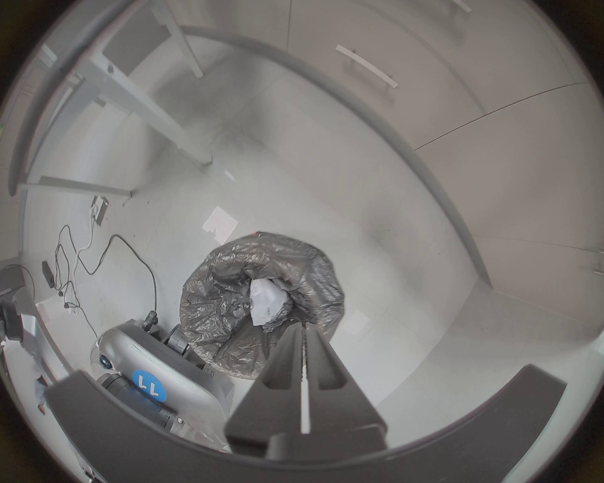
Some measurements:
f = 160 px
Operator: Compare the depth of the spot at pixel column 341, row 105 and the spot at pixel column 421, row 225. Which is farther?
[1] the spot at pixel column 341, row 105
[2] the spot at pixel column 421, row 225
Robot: 2
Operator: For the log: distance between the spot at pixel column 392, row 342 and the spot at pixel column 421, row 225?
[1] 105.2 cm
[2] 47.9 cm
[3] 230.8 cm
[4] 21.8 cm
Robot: 2
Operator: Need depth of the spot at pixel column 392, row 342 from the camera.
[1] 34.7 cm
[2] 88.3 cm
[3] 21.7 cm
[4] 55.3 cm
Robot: 4
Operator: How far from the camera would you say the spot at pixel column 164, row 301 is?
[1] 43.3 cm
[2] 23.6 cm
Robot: 1
